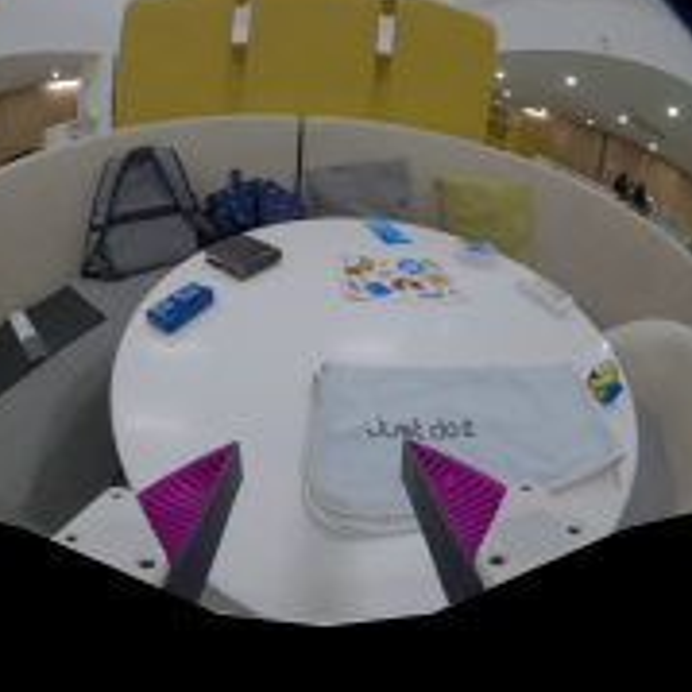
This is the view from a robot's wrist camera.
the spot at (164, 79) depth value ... 91.8 cm
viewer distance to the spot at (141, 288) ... 86.5 cm
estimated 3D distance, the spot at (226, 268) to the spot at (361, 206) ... 79.8 cm
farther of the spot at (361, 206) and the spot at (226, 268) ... The spot at (361, 206)
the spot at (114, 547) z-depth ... 6.3 cm
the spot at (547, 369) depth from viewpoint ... 41.9 cm
